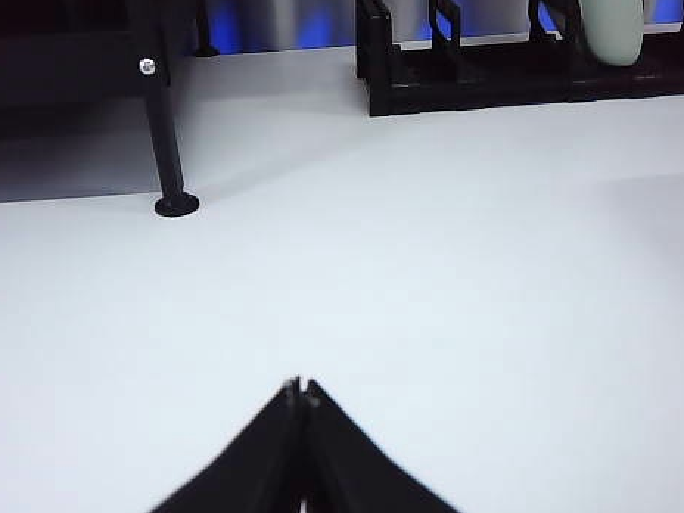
Distance of the spot at pixel 179,323 relative to the spot at pixel 249,459 (centimeters)? Use a full sentence.

A straight line from the spot at pixel 249,459 to the spot at pixel 179,323 would be 24.4 cm long.

depth from camera for the spot at pixel 618,124
(in centimeters) Use a full sentence.

The estimated depth of the spot at pixel 618,124 from the camera is 52.3 cm.

Which is further off, the spot at pixel 557,392 or the spot at pixel 226,469? Use a full sentence.

Of the pair the spot at pixel 557,392 and the spot at pixel 226,469, the one farther out is the spot at pixel 557,392.

Hey, which is nearer the camera, the spot at pixel 179,323 or the spot at pixel 249,459? Use a full sentence.

Looking at the spot at pixel 179,323 and the spot at pixel 249,459, what sits nearer the lens is the spot at pixel 249,459.

between the spot at pixel 190,378 and the spot at pixel 77,118 which is further from camera
Use a full sentence.

Between the spot at pixel 190,378 and the spot at pixel 77,118, the more distant from the lens is the spot at pixel 77,118.

